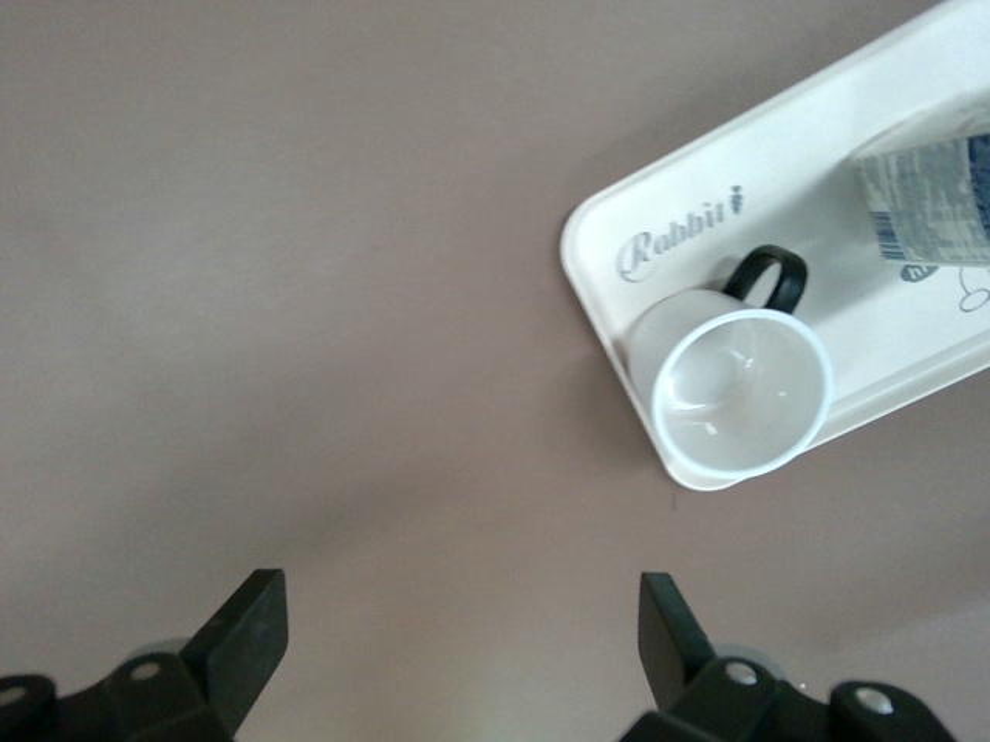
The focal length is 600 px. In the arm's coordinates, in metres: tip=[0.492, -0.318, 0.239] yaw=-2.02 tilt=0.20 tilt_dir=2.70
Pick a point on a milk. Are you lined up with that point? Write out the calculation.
Milk: at (928, 192)
Spot straight below the gripper: (483, 364)
Error right in the image ≈ 0.230 m
Error up in the image ≈ 0.106 m
Image right, in the arm's axes = (cos(yaw), sin(yaw)) = (cos(-2.02), sin(-2.02)) = (-0.434, -0.901)
Image up, in the arm's axes = (-sin(yaw), cos(yaw)) = (0.901, -0.434)
Move = error right * image right + error up * image up = 0.230 * (-0.434, -0.901) + 0.106 * (0.901, -0.434) = (-0.004, -0.253) m
Target = tip + move = (0.492, -0.318) + (-0.004, -0.253) = (0.488, -0.571) m
Distance to move = sqrt((-0.004)^2 + (-0.253)^2) = 0.253 m
Lined up (within 0.02 m)? 0.253 >= 0.02, so no
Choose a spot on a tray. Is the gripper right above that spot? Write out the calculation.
Tray: at (596, 232)
Spot straight below the gripper: (483, 364)
Error right in the image ≈ 0.072 m
Error up in the image ≈ 0.085 m
Image right, in the arm's axes = (cos(yaw), sin(yaw)) = (cos(-2.02), sin(-2.02)) = (-0.434, -0.901)
Image up, in the arm's axes = (-sin(yaw), cos(yaw)) = (0.901, -0.434)
Move = error right * image right + error up * image up = 0.072 * (-0.434, -0.901) + 0.085 * (0.901, -0.434) = (0.045, -0.102) m
Target = tip + move = (0.492, -0.318) + (0.045, -0.102) = (0.537, -0.420) m
Distance to move = sqrt(0.045^2 + (-0.102)^2) = 0.111 m
Lined up (within 0.02 m)? 0.111 >= 0.02, so no
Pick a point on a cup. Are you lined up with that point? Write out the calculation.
Cup: at (741, 388)
Spot straight below the gripper: (483, 364)
Error right in the image ≈ 0.174 m
Error up in the image ≈ -0.020 m
Image right, in the arm's axes = (cos(yaw), sin(yaw)) = (cos(-2.02), sin(-2.02)) = (-0.434, -0.901)
Image up, in the arm's axes = (-sin(yaw), cos(yaw)) = (0.901, -0.434)
Move = error right * image right + error up * image up = 0.174 * (-0.434, -0.901) + (-0.020) * (0.901, -0.434) = (-0.094, -0.148) m
Target = tip + move = (0.492, -0.318) + (-0.094, -0.148) = (0.398, -0.466) m
Distance to move = sqrt((-0.094)^2 + (-0.148)^2) = 0.175 m
Lined up (within 0.02 m)? 0.175 >= 0.02, so no
